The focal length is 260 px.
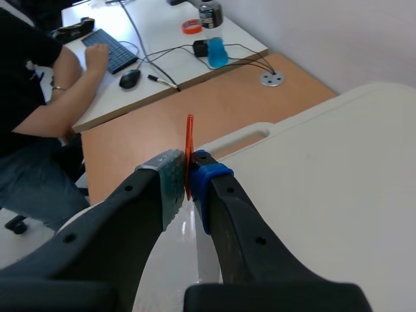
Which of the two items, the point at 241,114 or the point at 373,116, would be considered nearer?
the point at 373,116

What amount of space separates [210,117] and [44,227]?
1.39m

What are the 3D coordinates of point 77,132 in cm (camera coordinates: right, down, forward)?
(-42.2, -7.0, 79.1)

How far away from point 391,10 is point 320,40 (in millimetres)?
207

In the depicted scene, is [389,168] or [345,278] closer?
[345,278]

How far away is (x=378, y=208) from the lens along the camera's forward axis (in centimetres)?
26.2

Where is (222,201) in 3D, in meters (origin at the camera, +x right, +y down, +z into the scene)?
(0.004, 0.016, 0.084)

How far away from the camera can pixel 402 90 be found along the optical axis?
358mm

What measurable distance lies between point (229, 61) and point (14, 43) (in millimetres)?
698

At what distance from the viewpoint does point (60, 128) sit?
0.75 metres

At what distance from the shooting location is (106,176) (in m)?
0.66

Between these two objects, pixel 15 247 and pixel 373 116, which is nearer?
pixel 373 116

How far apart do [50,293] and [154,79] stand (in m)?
0.88

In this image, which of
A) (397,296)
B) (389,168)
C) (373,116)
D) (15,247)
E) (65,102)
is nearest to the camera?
(397,296)

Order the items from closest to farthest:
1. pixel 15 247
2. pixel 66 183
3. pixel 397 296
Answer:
1. pixel 397 296
2. pixel 66 183
3. pixel 15 247

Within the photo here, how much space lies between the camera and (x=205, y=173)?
0.10m

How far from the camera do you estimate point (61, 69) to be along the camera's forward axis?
0.91 m

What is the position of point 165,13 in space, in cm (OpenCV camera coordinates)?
(-22.4, -68.0, 121.4)

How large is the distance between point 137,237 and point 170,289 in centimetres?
19.2

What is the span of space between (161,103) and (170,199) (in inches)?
28.34

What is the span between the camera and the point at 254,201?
0.29 metres

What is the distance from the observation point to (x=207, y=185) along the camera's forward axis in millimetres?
102

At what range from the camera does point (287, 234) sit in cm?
26.2
